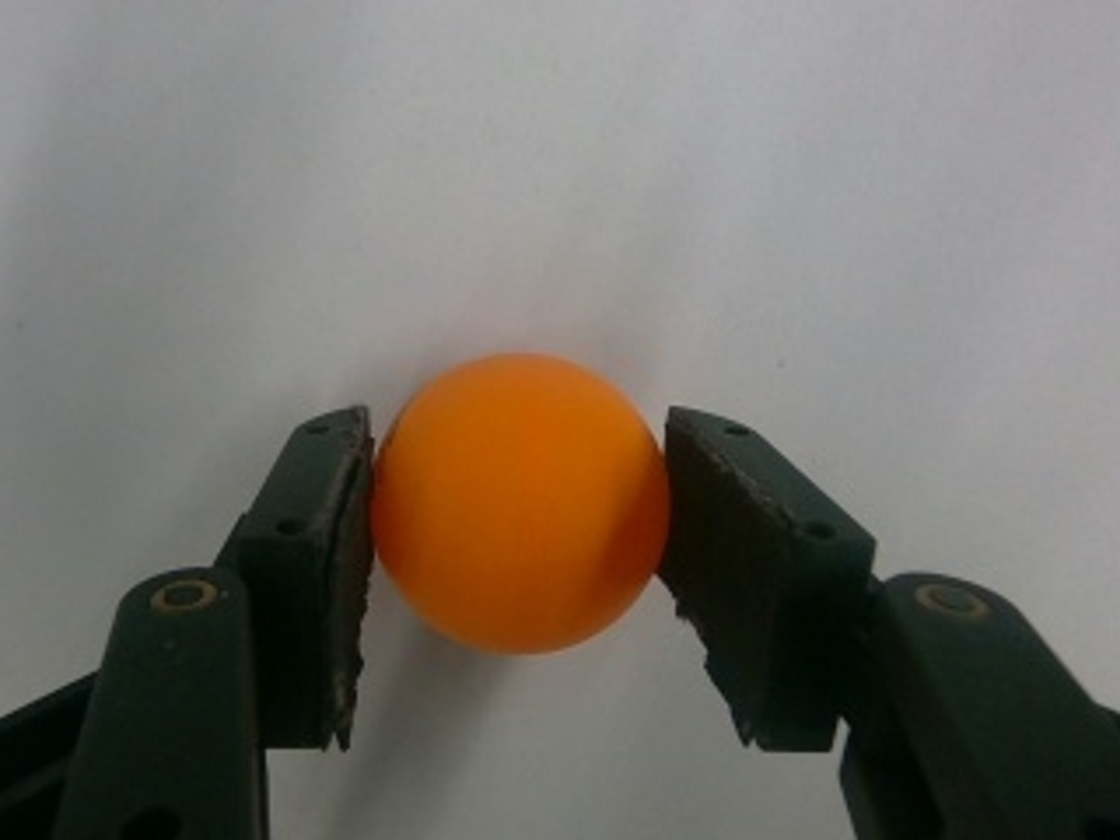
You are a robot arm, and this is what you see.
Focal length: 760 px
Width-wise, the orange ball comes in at 3 cm.
